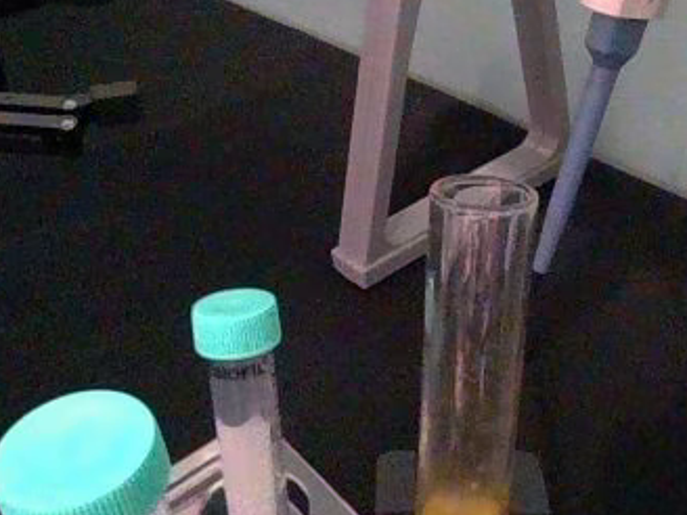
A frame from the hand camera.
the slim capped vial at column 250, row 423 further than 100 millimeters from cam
yep
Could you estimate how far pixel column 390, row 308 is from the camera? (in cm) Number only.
39
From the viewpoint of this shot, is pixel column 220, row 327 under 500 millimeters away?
yep
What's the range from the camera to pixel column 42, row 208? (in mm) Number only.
481
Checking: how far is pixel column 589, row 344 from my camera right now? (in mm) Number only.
360
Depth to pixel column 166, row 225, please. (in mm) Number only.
459
